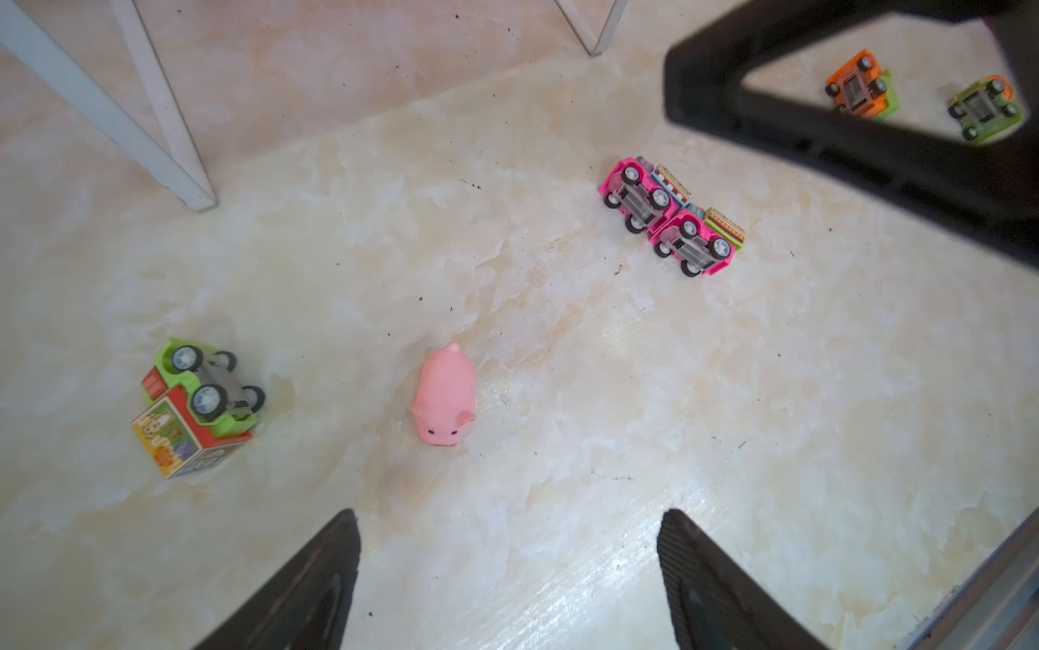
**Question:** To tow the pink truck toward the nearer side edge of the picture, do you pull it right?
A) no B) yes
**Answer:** B)

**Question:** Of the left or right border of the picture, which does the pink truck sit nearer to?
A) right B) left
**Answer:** A)

